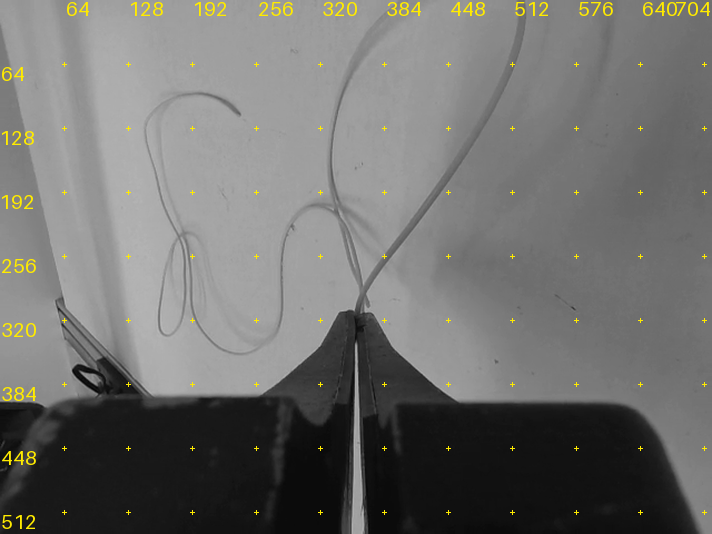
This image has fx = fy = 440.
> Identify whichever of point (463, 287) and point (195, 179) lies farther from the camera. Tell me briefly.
Point (195, 179) is farther.
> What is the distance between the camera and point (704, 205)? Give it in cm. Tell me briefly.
Around 11.3 cm.
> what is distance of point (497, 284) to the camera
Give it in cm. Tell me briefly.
Somewhere near 16.1 cm.
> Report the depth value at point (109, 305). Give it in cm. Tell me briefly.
Point (109, 305) sits about 51.7 cm away.
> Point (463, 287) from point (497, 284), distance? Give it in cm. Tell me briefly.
1.5 cm
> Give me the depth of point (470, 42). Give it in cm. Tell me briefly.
14.7 cm.
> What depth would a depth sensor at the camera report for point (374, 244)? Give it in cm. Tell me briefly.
I'd estimate 19.8 cm.
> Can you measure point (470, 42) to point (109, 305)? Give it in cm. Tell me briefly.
Just about 51.4 cm.
